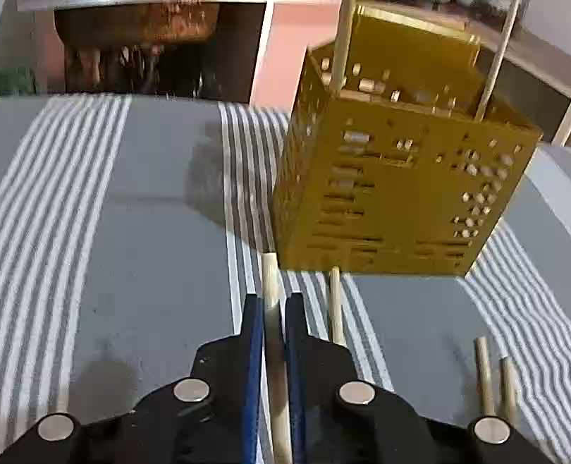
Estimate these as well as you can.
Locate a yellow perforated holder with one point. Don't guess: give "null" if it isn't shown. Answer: column 400, row 175
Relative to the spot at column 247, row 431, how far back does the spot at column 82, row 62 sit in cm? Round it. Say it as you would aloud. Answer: one hundred twenty-three centimetres
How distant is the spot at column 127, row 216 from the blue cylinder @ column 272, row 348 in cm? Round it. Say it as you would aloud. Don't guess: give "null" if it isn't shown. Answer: null
